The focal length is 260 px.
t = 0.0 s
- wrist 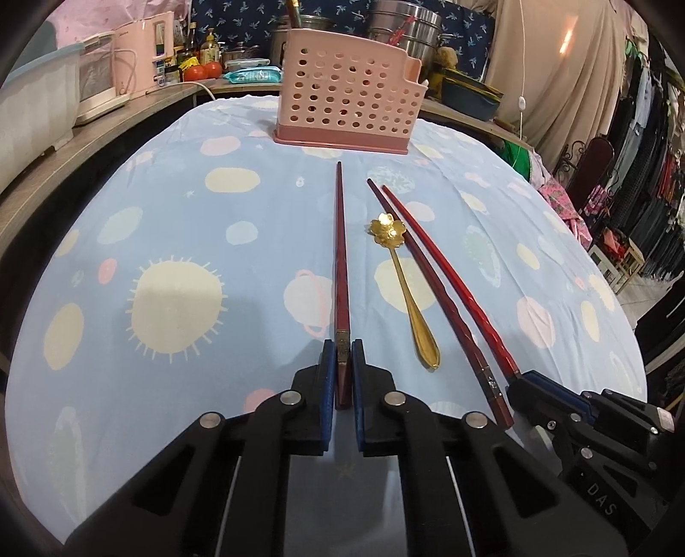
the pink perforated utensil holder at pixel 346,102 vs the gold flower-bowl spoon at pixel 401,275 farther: The pink perforated utensil holder.
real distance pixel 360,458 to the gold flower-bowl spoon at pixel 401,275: 0.116 m.
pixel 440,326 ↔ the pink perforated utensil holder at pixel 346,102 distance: 0.265 m.
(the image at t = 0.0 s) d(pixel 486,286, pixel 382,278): 0.085 m.
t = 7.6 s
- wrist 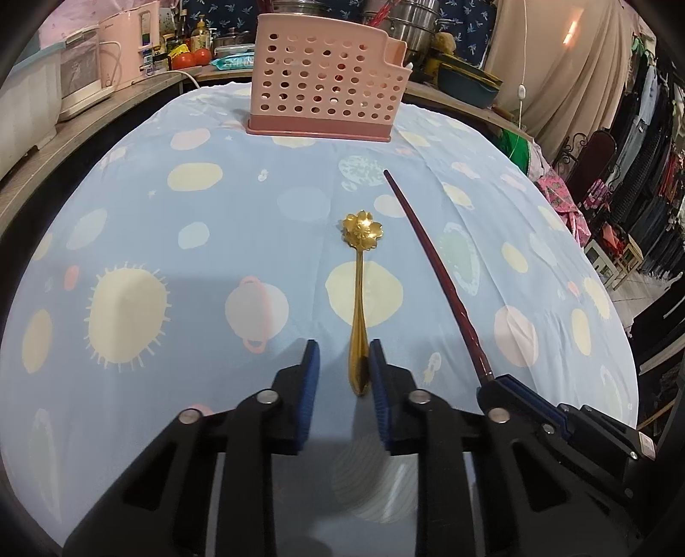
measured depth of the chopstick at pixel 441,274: 0.174 m.
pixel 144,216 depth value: 0.156 m.
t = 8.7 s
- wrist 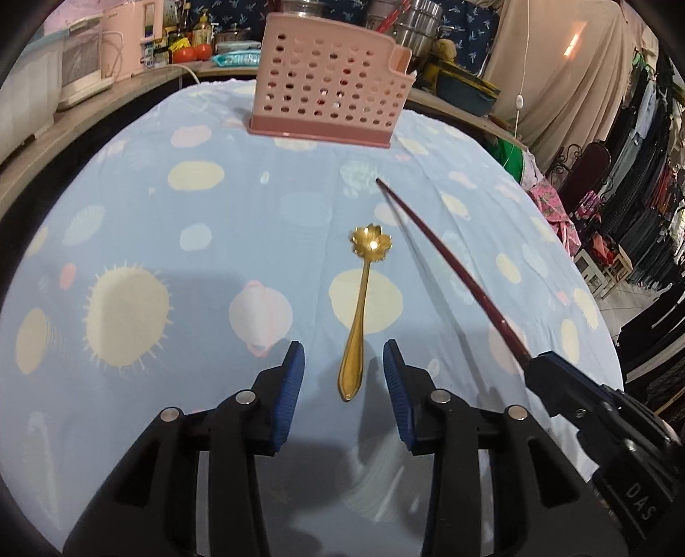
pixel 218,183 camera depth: 0.190 m.
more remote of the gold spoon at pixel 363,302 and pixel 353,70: Pixel 353,70.
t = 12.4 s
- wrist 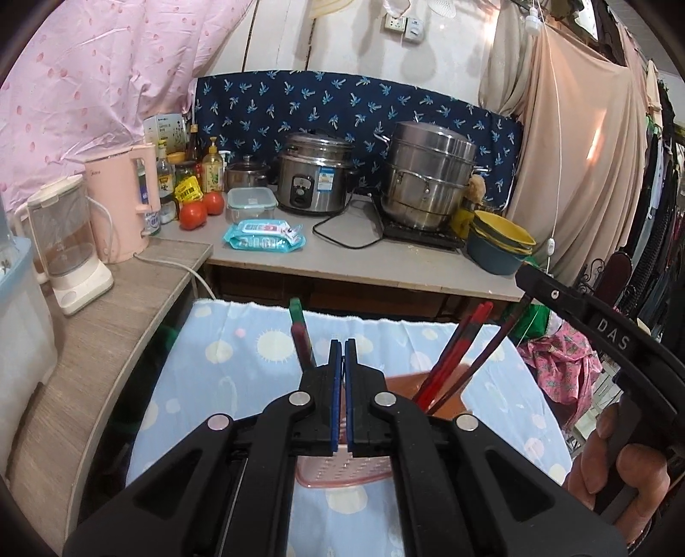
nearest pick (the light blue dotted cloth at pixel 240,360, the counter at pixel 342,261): The light blue dotted cloth.
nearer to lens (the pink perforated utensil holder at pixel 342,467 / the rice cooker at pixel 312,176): The pink perforated utensil holder.
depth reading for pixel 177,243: 0.536 m.
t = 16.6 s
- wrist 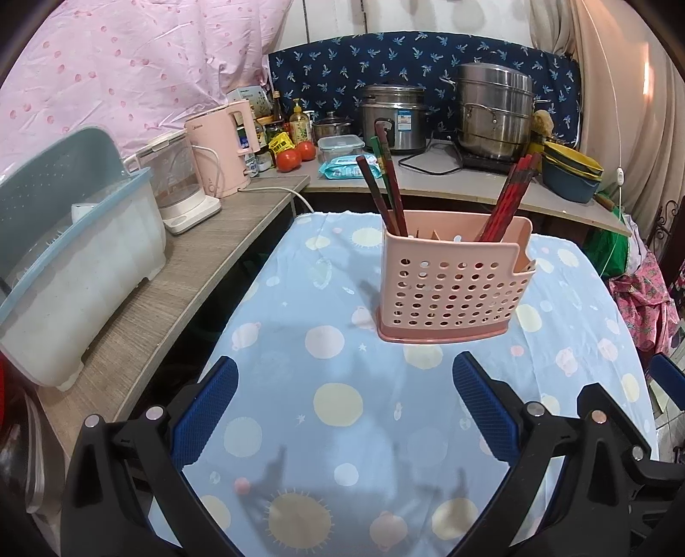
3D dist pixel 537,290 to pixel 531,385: 0.186 m.
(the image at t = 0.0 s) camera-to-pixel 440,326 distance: 0.150 m.
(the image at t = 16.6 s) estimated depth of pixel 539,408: 0.061 m.
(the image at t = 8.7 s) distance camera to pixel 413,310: 0.161 m.
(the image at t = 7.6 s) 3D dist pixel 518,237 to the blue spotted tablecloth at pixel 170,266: 0.306 m.
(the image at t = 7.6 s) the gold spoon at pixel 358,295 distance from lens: 0.152 m.
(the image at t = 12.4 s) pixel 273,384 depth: 0.344 m.
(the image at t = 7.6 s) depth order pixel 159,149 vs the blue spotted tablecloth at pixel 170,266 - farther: Pixel 159,149.
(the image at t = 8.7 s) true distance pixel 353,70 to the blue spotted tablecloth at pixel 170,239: 0.244 m.
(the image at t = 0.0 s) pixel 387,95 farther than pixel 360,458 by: 0.164 m.
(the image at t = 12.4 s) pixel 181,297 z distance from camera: 0.459 m.
